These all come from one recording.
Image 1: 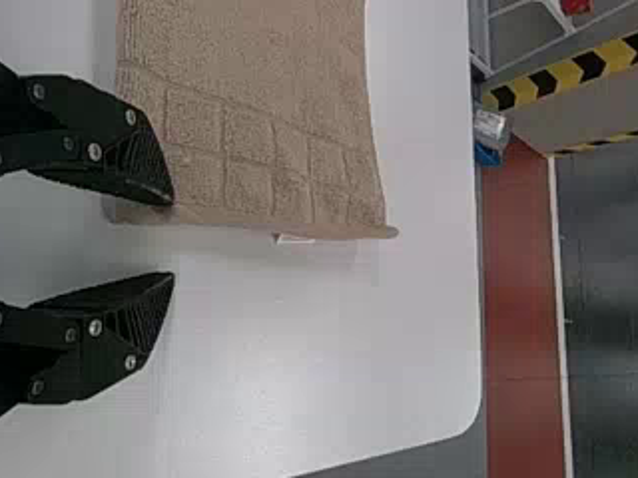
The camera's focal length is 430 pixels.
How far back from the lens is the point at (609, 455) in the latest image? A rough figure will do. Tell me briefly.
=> 2.8 metres.
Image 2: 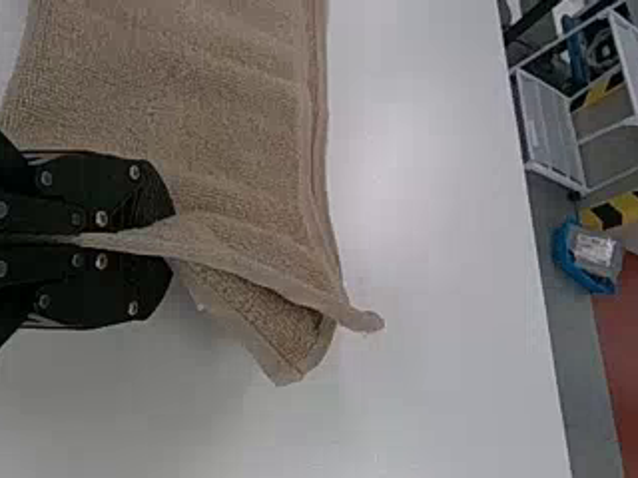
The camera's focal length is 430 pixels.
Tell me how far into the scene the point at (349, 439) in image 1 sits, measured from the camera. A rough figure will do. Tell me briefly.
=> It's 0.3 metres away.
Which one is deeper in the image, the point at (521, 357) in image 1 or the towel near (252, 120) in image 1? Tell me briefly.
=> The point at (521, 357) in image 1 is further away.
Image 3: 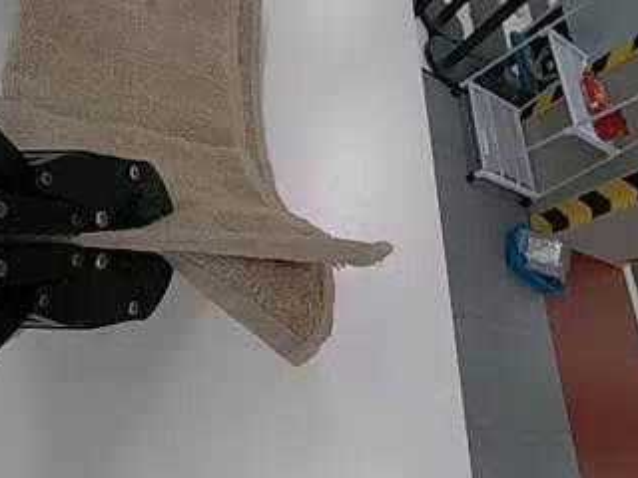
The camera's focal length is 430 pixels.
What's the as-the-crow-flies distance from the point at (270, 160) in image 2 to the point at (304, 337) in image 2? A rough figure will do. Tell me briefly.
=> About 0.1 metres.
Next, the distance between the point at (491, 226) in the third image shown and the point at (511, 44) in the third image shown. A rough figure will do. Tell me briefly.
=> About 1.3 metres, straight-line.
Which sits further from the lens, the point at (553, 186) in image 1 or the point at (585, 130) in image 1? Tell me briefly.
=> The point at (553, 186) in image 1 is farther.
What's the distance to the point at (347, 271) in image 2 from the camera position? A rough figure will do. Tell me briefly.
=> About 0.3 metres from the camera.
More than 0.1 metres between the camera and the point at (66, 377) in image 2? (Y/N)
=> Y
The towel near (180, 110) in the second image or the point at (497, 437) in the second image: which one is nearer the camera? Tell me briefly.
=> Should be the towel near (180, 110) in the second image.
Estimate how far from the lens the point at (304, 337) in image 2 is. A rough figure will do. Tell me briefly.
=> It's roughly 0.2 metres from the lens.
